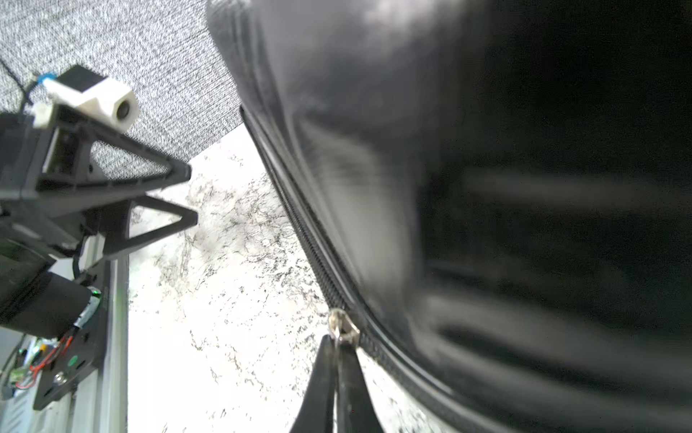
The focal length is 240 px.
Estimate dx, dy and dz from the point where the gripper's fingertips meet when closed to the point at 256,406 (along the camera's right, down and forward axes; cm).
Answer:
(-6.7, 9.8, 10.1)

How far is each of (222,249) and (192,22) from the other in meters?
0.458

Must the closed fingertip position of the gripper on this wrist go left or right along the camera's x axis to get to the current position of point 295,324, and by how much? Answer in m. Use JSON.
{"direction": "left", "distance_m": 0.041}

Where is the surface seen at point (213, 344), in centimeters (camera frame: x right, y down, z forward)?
(-12.6, 12.7, 24.6)

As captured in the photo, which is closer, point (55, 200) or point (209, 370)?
point (55, 200)

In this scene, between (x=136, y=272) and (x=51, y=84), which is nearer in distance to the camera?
(x=51, y=84)

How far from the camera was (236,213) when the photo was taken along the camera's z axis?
1.250 ft

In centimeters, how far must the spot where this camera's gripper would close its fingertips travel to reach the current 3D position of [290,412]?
13.6

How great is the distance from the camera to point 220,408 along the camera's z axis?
20.5cm

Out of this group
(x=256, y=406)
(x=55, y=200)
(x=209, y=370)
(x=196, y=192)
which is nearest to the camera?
(x=55, y=200)

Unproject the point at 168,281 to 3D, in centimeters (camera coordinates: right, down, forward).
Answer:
(-23.2, 9.1, 33.3)

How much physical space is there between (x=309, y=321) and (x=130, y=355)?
220mm

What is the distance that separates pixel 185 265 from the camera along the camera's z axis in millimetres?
343

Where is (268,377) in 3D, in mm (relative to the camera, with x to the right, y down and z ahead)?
(-59, 134, 208)

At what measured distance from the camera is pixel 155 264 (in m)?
0.369

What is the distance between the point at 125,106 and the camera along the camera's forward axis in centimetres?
21.6

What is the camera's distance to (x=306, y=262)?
273 mm

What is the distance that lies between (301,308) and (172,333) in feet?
0.526

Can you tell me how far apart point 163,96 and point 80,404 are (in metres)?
0.511

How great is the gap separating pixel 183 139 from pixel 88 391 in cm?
47.8

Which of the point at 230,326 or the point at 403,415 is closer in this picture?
the point at 403,415

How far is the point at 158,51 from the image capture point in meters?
0.489

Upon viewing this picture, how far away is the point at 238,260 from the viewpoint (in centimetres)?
31.4

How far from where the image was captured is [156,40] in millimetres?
483

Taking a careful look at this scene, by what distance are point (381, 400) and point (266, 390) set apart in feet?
0.316

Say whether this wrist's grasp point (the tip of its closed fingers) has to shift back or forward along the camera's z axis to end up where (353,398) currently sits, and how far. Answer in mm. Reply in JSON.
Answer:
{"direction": "back", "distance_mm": 31}

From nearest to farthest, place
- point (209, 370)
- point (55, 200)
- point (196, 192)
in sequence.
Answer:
point (55, 200)
point (209, 370)
point (196, 192)
